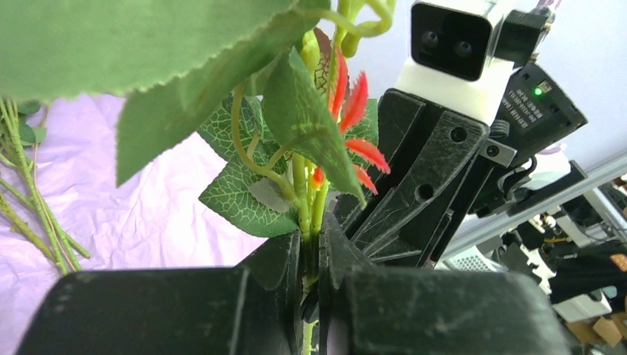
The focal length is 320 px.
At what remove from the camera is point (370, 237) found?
0.154 metres

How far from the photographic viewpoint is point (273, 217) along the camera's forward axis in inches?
4.23

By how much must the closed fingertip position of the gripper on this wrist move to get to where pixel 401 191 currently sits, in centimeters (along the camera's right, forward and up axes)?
(4.7, 1.2, 1.2)

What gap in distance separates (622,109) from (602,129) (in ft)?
0.146

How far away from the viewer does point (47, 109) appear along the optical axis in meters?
0.435

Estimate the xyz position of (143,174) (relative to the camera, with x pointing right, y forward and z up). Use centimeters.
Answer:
(-24.3, 45.4, 0.5)

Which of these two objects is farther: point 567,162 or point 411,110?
point 567,162

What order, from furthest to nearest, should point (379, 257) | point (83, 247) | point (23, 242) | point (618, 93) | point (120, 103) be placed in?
1. point (618, 93)
2. point (120, 103)
3. point (83, 247)
4. point (23, 242)
5. point (379, 257)

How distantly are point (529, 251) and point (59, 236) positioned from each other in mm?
1301

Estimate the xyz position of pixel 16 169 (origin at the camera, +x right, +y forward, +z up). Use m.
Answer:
(-0.339, 0.361, 0.010)

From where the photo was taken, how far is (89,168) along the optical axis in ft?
1.381

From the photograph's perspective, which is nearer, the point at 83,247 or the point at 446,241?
the point at 446,241

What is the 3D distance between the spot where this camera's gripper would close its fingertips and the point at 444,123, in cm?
8.5

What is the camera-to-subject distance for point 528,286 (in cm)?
3.3

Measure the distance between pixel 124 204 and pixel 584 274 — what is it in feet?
5.090

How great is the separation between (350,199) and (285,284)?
95mm

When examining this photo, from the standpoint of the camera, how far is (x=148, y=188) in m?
0.449

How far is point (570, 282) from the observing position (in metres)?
1.253

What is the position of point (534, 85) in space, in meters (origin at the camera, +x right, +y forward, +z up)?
(0.147, 0.210, 0.062)

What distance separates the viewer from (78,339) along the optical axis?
29 millimetres

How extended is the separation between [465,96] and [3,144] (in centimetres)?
47.3

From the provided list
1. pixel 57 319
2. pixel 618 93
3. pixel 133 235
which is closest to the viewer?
pixel 57 319

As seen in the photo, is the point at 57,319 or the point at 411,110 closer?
the point at 57,319

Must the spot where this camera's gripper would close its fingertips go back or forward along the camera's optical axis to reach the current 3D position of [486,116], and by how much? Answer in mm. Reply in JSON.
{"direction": "forward", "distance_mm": 20}

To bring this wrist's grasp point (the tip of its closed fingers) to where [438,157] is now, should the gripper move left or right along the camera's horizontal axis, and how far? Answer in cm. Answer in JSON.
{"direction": "right", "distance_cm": 6.6}

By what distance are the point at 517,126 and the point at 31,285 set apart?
0.464 meters

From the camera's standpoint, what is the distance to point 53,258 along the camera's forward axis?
0.343 meters
